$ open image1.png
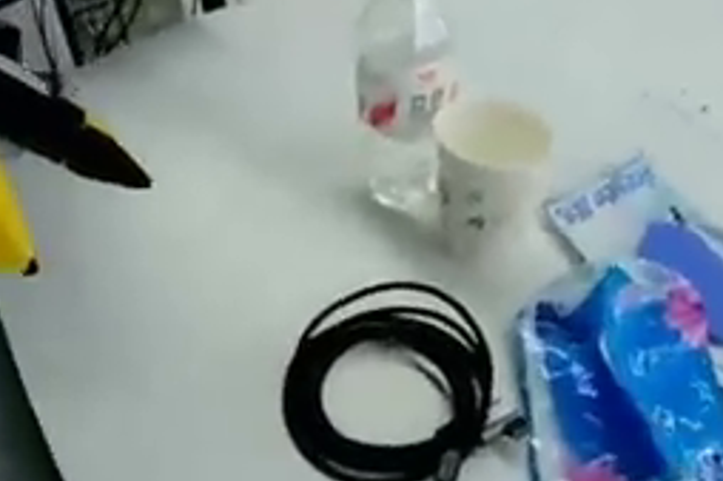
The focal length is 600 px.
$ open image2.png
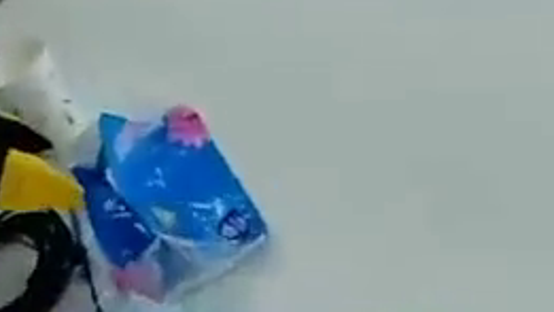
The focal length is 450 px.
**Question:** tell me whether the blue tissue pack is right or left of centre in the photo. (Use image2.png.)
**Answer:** left

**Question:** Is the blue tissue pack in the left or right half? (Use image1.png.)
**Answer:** right

